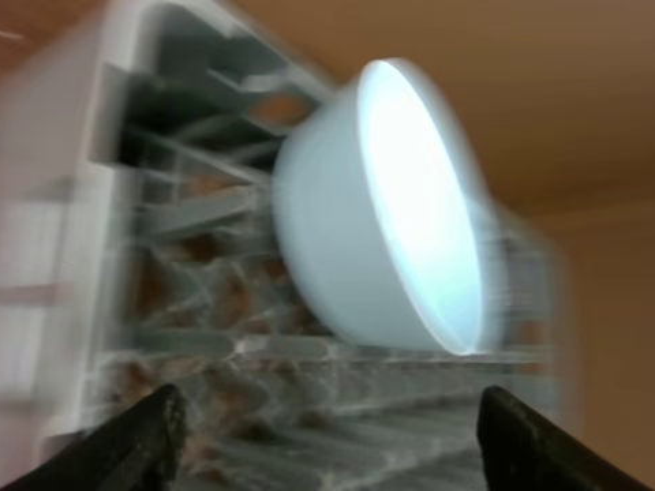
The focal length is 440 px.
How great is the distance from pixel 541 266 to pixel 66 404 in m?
0.48

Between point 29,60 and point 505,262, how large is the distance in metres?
0.45

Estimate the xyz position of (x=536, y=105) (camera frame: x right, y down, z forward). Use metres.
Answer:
(0.189, -0.126, 0.396)

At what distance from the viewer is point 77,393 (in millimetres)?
111

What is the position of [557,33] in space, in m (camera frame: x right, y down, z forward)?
(0.161, -0.148, 0.305)

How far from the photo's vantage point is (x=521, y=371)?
482 millimetres

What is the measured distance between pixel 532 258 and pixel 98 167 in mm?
449

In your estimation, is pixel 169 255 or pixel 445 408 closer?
pixel 169 255

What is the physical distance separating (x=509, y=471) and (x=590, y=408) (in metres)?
0.64

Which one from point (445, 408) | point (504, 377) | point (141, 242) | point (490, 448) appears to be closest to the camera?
point (490, 448)

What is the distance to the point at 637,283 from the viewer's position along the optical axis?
1.957 feet

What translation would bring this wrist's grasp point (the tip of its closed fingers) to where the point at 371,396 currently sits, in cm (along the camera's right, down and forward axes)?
(3.2, 7.7, 23.4)

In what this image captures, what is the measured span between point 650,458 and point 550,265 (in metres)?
0.30

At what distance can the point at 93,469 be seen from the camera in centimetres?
6.1

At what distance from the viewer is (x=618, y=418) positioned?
0.58 m

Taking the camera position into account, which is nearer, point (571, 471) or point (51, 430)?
point (571, 471)

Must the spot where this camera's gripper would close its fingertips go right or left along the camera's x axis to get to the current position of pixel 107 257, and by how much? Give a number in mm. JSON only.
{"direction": "left", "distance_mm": 60}

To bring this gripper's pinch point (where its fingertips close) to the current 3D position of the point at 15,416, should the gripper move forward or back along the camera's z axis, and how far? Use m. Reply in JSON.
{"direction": "forward", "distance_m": 0.028}

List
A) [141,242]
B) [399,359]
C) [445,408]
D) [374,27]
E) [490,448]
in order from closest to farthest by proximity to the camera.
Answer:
[490,448] < [141,242] < [374,27] < [399,359] < [445,408]

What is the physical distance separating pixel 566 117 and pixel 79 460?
1.531 feet

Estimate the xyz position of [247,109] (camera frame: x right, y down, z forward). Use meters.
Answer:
(-0.038, -0.064, 0.210)

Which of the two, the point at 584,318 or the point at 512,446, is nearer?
the point at 512,446

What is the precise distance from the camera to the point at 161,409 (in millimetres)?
82

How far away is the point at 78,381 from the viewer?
0.367 ft

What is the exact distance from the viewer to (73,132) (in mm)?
130

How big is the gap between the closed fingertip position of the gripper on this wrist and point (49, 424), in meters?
0.07

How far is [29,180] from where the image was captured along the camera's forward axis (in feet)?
0.47
